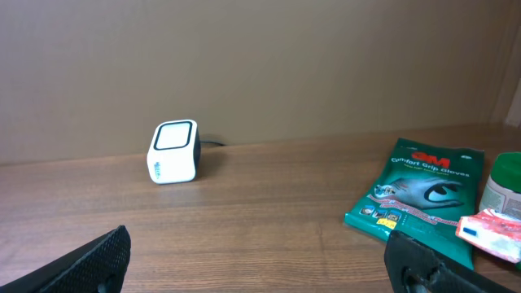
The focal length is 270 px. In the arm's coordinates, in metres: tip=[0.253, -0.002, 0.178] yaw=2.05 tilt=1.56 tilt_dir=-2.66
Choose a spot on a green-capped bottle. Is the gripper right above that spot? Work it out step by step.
Green-capped bottle: pixel (504, 183)
Spot straight below the gripper: below the image
Offset right in the image ≈ 0.279 m
Offset up in the image ≈ 0.194 m
Image right, in the arm's axes = (cos(yaw), sin(yaw)) = (cos(2.05), sin(2.05)) = (-0.461, 0.887)
Image up, in the arm's axes = (-sin(yaw), cos(yaw)) = (-0.887, -0.461)
Move = offset right * image right + offset up * image up = 0.279 * (-0.461, 0.887) + 0.194 * (-0.887, -0.461) = (-0.301, 0.158) m
New position = tip + move = (0.253, -0.002) + (-0.301, 0.158) = (-0.048, 0.156) m
Distance to move = sqrt((-0.301)^2 + 0.158^2) = 0.340 m
Lined up (within 0.02 m)? 0.340 >= 0.02, so no
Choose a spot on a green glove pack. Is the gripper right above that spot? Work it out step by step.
Green glove pack: pixel (419, 199)
Spot straight below the gripper: below the image
Offset right in the image ≈ 0.212 m
Offset up in the image ≈ 0.239 m
Image right, in the arm's axes = (cos(yaw), sin(yaw)) = (cos(2.05), sin(2.05)) = (-0.461, 0.887)
Image up, in the arm's axes = (-sin(yaw), cos(yaw)) = (-0.887, -0.461)
Move = offset right * image right + offset up * image up = 0.212 * (-0.461, 0.887) + 0.239 * (-0.887, -0.461) = (-0.310, 0.078) m
New position = tip + move = (0.253, -0.002) + (-0.310, 0.078) = (-0.057, 0.076) m
Distance to move = sqrt((-0.310)^2 + 0.078^2) = 0.320 m
Lined up (within 0.02 m)? 0.320 >= 0.02, so no
